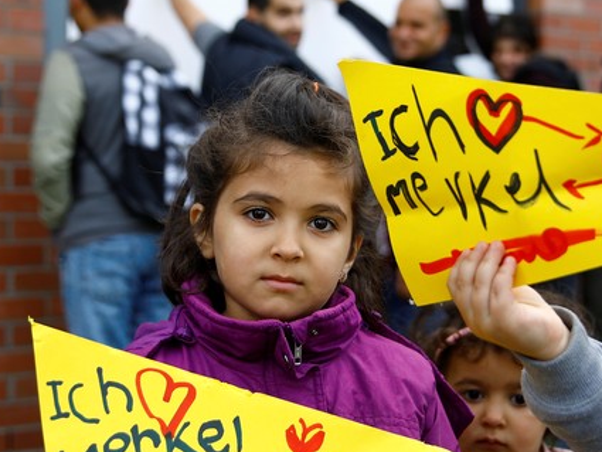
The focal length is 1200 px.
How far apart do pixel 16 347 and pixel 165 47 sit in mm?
1157

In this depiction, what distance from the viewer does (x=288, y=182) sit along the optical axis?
1.75 meters

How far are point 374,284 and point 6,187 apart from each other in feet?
7.55

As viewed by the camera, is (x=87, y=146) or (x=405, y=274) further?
(x=87, y=146)

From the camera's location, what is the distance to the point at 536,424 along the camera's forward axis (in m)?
2.12

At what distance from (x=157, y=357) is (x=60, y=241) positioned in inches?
85.2

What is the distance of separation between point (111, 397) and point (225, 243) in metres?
0.31

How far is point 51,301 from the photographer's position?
4.15m

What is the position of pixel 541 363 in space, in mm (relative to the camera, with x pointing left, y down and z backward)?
(-284, 162, -1394)

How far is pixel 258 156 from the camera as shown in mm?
1778

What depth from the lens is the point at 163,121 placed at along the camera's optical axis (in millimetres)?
3743

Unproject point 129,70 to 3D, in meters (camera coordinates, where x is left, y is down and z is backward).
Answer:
(0.53, -0.48, -3.74)

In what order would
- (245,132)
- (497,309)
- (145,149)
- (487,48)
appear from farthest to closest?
(487,48) > (145,149) > (245,132) > (497,309)

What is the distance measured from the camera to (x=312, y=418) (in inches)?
62.2

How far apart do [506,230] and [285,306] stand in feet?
1.43

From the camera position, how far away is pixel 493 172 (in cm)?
139

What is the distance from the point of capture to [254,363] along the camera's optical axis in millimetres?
1727

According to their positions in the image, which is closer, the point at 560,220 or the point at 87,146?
the point at 560,220

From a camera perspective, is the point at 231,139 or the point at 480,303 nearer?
the point at 480,303

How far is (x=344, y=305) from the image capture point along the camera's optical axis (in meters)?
1.73

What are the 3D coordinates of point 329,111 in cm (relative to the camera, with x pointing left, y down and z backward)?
(-4, -17, -180)

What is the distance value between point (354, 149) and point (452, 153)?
1.38 ft

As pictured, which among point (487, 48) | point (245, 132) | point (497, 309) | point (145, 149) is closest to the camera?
point (497, 309)
